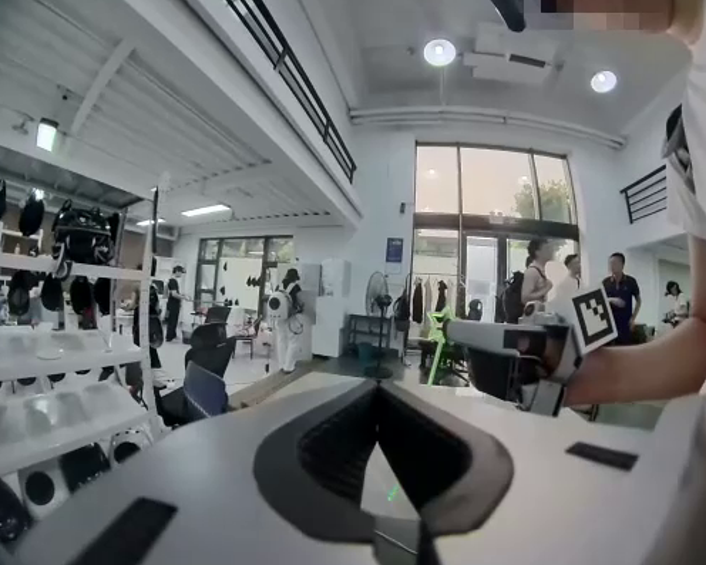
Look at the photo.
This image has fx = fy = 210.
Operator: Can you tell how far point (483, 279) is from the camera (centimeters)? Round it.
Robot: Close to 368 centimeters.
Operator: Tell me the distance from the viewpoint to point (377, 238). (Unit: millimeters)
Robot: It's roughly 3982 millimeters from the lens.
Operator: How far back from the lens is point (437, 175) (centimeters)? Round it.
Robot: 402 centimeters from the camera.
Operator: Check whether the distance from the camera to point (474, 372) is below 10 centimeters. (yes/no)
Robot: no
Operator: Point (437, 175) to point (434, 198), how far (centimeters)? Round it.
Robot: They're about 56 centimeters apart.
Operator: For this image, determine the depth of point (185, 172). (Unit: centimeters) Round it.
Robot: 254 centimeters or so.
